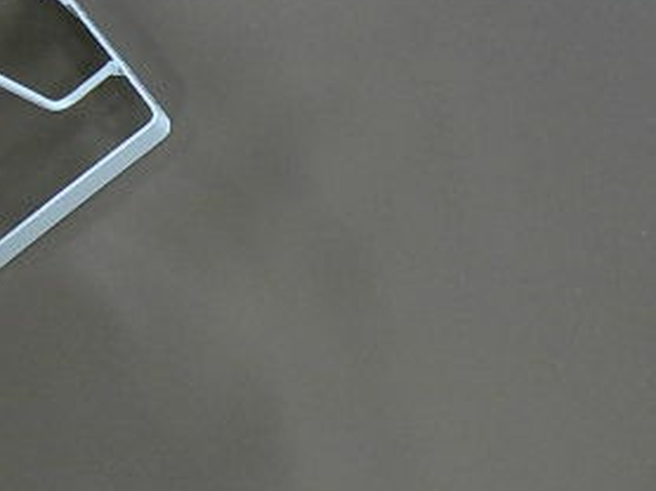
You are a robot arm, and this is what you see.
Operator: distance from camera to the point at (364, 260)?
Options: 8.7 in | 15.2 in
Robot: 15.2 in
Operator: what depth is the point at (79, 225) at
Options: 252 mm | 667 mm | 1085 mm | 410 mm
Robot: 410 mm
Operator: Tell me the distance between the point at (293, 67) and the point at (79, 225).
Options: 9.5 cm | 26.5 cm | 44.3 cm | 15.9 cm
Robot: 9.5 cm
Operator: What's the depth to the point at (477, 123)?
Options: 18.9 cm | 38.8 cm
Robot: 38.8 cm
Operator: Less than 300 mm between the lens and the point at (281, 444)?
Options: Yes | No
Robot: No
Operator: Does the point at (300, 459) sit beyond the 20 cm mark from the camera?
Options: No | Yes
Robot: Yes
